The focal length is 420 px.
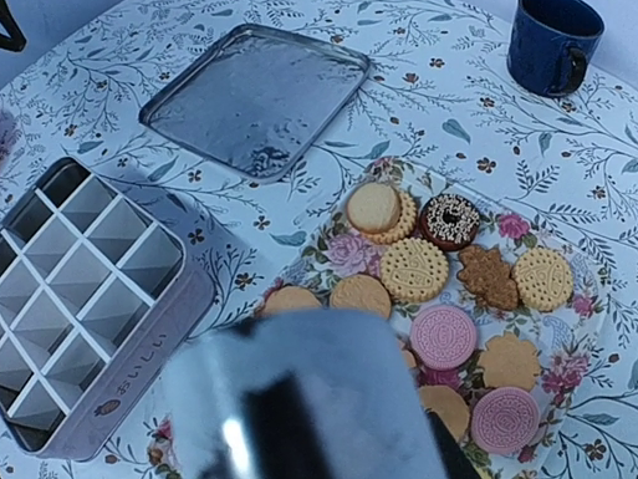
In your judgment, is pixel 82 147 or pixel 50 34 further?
pixel 50 34

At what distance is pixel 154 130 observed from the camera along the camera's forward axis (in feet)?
1.287

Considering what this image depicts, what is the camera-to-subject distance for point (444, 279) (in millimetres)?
277

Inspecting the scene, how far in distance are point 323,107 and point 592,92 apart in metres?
0.293

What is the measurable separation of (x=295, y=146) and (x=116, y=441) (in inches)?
10.94

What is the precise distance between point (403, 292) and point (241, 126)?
216 millimetres

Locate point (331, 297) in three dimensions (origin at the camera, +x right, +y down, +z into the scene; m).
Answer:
(0.008, 0.039, 0.285)

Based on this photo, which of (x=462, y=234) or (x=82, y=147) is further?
(x=82, y=147)

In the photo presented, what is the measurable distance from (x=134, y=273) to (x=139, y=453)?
12.7cm

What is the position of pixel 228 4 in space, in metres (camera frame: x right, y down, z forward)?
(-0.128, -0.317, 0.507)

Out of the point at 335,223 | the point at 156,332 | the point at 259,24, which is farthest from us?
the point at 259,24

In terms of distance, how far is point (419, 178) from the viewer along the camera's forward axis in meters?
0.325

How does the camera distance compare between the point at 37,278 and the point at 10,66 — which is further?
the point at 10,66

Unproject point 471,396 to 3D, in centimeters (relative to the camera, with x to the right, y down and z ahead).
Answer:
(9.5, 10.0, 24.4)

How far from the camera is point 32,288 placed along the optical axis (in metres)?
0.285

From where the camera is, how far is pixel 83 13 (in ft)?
1.919

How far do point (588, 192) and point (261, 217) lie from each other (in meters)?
0.280

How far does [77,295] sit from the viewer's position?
29.0cm

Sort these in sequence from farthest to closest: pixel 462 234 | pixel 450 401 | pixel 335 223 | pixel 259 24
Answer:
pixel 259 24 > pixel 335 223 > pixel 462 234 > pixel 450 401

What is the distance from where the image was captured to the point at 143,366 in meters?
0.257

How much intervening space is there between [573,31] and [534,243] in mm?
245

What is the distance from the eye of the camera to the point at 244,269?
0.313m

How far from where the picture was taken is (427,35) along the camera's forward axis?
0.433 metres
